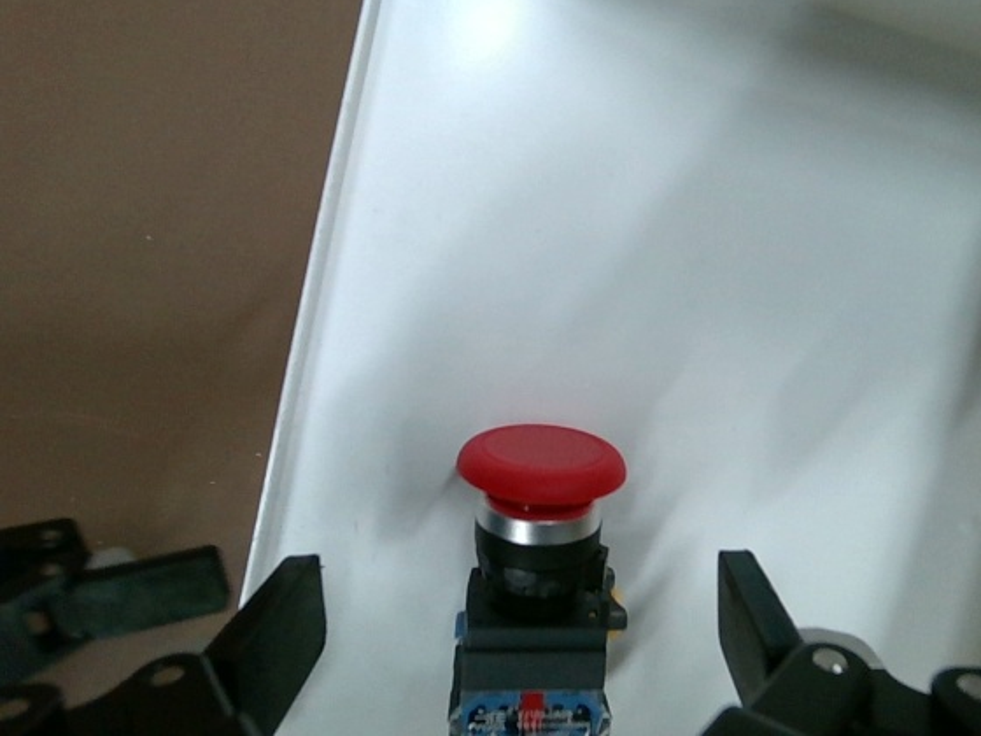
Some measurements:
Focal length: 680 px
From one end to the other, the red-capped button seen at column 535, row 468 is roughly 0.04 meters.
